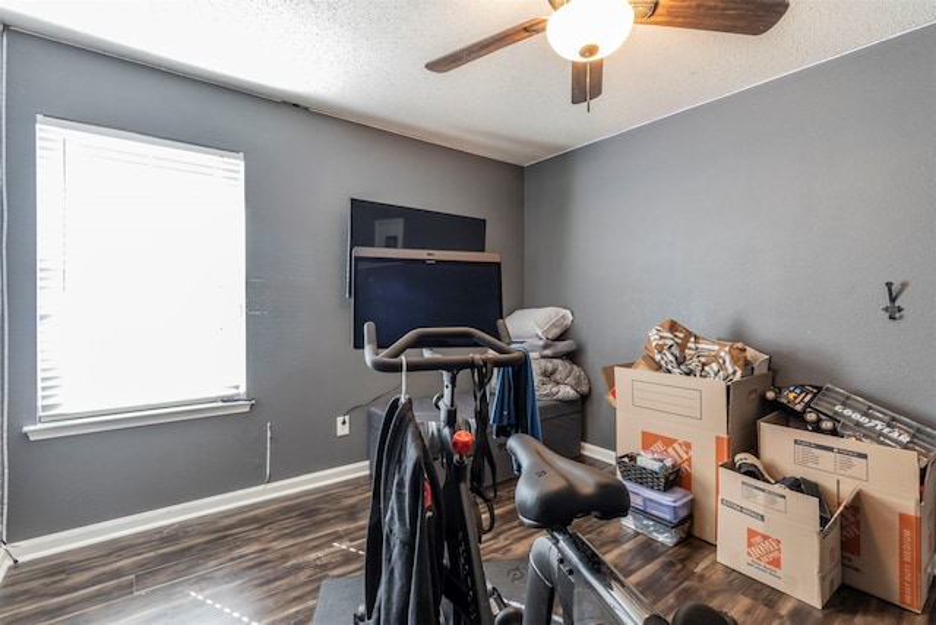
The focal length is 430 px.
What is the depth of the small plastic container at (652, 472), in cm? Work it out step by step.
Opposite edges: (615, 462), (679, 477)
Real span ~ 33.2 cm
Apparent span = sqrt((679 - 615)**2 + (477 - 462)**2) = 66 px
Depth = focal length * real span / apparent span = 430 * 33.2 / 66 = 216.3 cm
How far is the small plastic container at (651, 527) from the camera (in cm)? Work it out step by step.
Opposite edges: (620, 521), (688, 532)
Real span ~ 33.9 cm
Apparent span = sqrt((688 - 620)**2 + (532 - 521)**2) = 69 px
Depth = focal length * real span / apparent span = 430 * 33.9 / 69 = 211.3 cm
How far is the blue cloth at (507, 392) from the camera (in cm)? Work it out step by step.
Opposite edges: (518, 344), (527, 434)
Real span ~ 26.9 cm
Apparent span = sqrt((527 - 518)**2 + (434 - 344)**2) = 90 px
Depth = focal length * real span / apparent span = 430 * 26.9 / 90 = 128.5 cm
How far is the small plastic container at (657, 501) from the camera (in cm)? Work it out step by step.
Opposite edges: (629, 500), (692, 506)
Real span ~ 31.1 cm
Apparent span = sqrt((692 - 629)**2 + (506 - 500)**2) = 63 px
Depth = focal length * real span / apparent span = 430 * 31.1 / 63 = 212.3 cm
